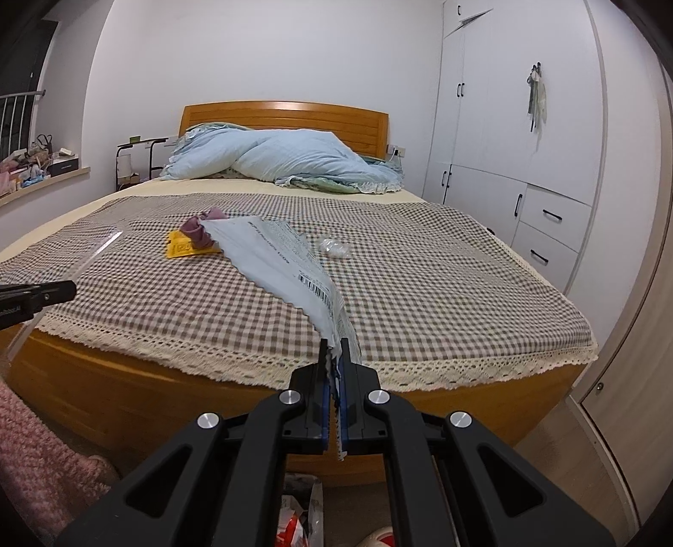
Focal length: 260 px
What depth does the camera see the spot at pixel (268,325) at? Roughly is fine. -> It's roughly 0.29 m from the lens.
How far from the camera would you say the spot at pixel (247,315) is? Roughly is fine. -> I'd say 0.30 m.
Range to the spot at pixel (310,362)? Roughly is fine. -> That's 0.25 m.
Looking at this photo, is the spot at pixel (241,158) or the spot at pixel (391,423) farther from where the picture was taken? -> It would be the spot at pixel (241,158).
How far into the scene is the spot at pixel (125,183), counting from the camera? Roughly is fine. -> Close to 1.54 m.
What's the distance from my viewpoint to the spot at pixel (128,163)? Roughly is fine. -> 1.48 m from the camera.
